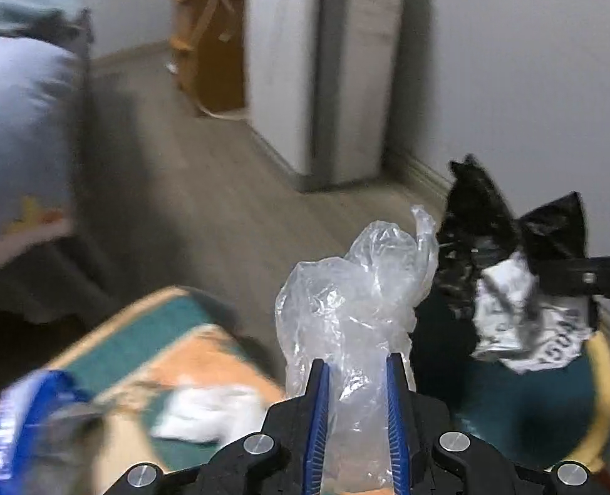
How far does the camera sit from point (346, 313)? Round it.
About 0.14 m from the camera.
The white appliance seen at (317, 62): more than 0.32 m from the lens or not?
yes
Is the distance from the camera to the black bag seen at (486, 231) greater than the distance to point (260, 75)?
no
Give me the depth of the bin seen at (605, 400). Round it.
Estimated at 0.23 m.
